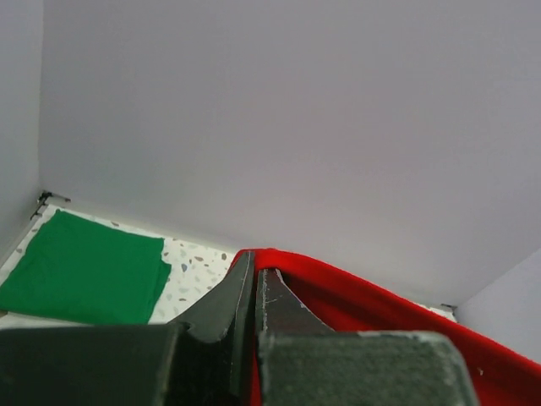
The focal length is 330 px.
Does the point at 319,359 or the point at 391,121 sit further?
the point at 391,121

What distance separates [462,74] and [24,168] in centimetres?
81.0

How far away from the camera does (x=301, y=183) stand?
0.708 meters

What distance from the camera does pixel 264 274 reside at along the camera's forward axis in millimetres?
114

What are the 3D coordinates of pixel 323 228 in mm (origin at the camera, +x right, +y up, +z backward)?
(114, -56, -795)

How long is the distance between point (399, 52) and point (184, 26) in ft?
1.147

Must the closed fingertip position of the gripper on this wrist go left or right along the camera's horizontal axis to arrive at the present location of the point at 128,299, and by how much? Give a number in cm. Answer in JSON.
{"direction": "left", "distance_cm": 25.0}

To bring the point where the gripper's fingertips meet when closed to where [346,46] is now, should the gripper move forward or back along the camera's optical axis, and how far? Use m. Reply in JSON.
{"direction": "forward", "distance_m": 0.385}

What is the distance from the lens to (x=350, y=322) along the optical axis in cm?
13.5

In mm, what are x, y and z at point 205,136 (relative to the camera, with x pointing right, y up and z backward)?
(-134, 132, -630)

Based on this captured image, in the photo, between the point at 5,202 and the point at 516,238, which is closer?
the point at 5,202

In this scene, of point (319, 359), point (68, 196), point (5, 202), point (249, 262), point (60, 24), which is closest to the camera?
point (319, 359)

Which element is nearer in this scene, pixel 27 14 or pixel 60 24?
pixel 27 14

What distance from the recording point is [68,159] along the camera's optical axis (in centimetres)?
65.5

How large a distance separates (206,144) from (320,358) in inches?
25.17

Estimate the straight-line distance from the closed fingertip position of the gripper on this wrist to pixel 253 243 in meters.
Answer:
0.675

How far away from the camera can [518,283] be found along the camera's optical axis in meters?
0.894

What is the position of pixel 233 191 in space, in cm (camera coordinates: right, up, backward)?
(-9.1, 3.1, -71.5)

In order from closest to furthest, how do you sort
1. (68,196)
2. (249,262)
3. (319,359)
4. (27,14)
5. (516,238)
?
(319,359) < (249,262) < (27,14) < (68,196) < (516,238)

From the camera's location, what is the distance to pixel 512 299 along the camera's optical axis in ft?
2.938

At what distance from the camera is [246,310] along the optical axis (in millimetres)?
87

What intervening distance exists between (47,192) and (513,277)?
1198mm

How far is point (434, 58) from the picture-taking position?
549 millimetres

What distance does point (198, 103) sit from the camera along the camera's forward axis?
0.589m

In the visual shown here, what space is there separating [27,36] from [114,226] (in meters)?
0.370

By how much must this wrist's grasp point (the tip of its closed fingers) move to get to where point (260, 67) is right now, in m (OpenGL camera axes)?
(-0.017, 0.257, -0.403)

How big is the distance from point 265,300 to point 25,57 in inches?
23.83
